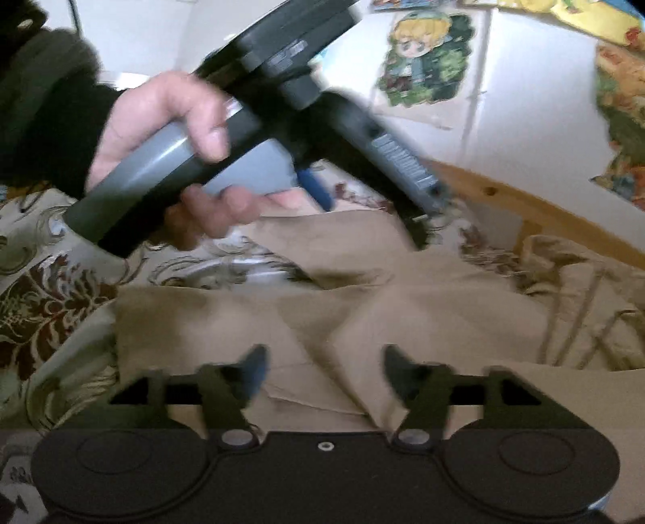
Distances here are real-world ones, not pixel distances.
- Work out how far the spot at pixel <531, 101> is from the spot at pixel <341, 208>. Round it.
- 53 cm
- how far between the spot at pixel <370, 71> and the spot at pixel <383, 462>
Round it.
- 96 cm
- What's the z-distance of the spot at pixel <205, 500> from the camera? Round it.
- 4 cm
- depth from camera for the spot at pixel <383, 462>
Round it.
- 5 cm
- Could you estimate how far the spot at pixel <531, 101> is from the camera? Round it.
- 49 cm
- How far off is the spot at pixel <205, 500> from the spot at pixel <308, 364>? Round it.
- 23 cm
